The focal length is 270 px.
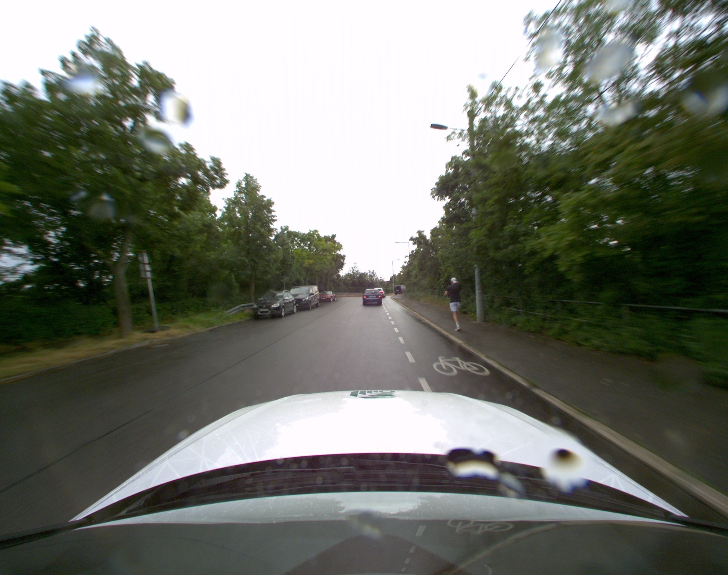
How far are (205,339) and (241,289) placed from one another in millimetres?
18826

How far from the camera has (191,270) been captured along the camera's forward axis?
1566 centimetres

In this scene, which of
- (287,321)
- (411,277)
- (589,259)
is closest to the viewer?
(589,259)

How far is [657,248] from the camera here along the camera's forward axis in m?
4.56

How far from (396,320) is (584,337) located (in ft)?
25.0

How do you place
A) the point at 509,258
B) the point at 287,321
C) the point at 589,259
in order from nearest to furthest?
the point at 589,259 → the point at 509,258 → the point at 287,321

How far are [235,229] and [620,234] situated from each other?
58.2 feet

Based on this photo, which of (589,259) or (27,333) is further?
(27,333)

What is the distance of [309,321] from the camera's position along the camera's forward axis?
1295cm

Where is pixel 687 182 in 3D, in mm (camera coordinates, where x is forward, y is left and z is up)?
(3749, -4534, 1451)

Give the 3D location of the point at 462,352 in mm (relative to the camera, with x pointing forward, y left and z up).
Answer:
(9445, -3427, -2213)

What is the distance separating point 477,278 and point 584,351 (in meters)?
5.96

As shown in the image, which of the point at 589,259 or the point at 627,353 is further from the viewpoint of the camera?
the point at 589,259

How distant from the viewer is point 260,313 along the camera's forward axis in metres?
15.2

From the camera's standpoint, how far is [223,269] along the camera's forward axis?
17346 millimetres

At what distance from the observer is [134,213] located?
7903 mm

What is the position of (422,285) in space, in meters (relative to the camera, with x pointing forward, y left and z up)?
(30.12, -6.43, 0.27)

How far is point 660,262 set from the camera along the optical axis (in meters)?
4.79

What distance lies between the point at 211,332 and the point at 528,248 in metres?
11.7

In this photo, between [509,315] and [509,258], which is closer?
[509,258]

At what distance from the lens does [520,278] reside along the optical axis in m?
9.05

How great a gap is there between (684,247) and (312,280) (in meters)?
38.2

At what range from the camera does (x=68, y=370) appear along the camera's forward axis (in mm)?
6104
